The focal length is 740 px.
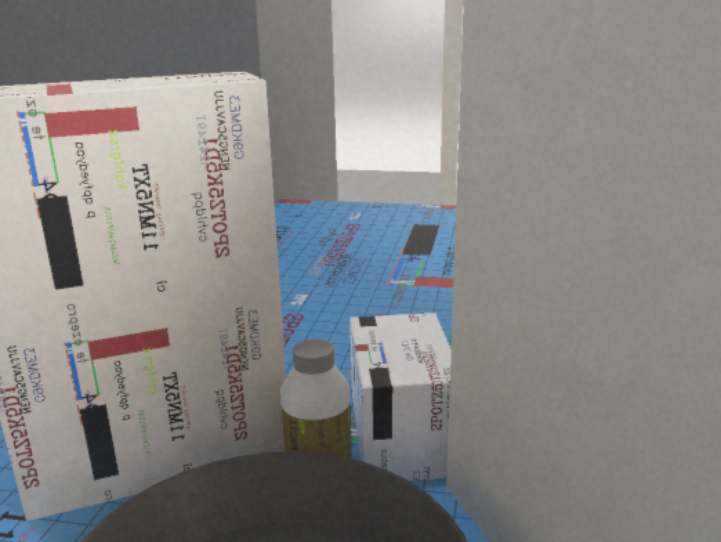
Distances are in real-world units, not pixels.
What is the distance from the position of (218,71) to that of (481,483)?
890 millimetres

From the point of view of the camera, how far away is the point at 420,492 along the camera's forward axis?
1.562ft

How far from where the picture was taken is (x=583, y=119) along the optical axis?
34.4cm

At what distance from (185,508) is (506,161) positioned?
309 mm

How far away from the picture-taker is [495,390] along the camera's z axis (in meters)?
0.459

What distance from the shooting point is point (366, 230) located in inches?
44.81

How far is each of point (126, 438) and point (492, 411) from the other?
264 mm

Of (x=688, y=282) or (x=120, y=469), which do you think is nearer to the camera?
(x=688, y=282)

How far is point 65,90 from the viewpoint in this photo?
0.455 metres

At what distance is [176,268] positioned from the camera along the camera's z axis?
0.504 meters

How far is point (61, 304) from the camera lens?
0.484 m

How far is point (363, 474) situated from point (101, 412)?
19.0cm

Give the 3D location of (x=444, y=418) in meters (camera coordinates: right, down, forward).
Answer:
(0.062, 0.109, 0.541)

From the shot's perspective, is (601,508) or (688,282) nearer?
(688,282)

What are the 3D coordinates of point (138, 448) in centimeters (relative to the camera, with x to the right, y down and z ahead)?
(-16.3, 13.0, 53.8)

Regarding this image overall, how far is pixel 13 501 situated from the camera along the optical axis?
0.547 meters
